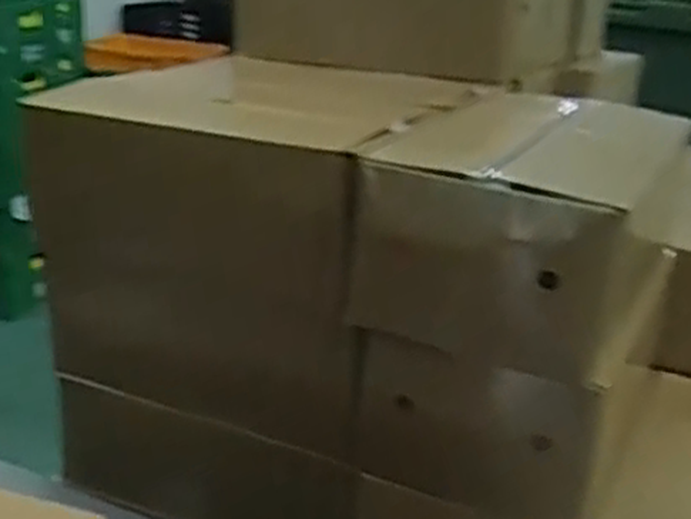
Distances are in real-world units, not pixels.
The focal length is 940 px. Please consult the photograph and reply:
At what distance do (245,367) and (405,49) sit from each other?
1.399 ft

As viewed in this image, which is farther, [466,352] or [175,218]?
[175,218]

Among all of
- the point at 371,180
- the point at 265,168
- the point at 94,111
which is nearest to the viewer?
the point at 371,180

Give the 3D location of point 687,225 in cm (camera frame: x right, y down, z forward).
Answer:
(38.5, -3.8, 105.6)

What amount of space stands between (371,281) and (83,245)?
37.4 cm

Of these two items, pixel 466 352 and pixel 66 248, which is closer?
pixel 466 352

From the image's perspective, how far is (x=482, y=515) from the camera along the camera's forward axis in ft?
2.934

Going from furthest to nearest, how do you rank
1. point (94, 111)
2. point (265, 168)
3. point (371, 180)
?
point (94, 111), point (265, 168), point (371, 180)

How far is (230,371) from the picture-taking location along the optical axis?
1008 millimetres

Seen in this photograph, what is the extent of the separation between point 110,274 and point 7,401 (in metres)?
1.560

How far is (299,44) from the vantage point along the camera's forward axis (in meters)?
1.235

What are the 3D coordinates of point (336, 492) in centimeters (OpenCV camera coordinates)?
(-0.9, 24.2, 97.5)

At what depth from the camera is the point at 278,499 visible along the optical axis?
101.0 centimetres

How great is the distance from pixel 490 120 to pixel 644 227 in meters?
0.281

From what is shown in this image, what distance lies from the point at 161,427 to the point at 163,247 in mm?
209

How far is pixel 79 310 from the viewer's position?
41.79 inches

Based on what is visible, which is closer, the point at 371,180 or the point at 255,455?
the point at 371,180

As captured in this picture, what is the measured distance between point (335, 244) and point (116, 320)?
1.026ft

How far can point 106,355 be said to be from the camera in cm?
107.2

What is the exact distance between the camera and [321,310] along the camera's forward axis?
909mm

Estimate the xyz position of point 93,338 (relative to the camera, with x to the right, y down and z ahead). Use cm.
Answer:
(-28.8, 9.0, 106.9)

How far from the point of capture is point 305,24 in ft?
3.989

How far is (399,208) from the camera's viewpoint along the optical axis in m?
0.787
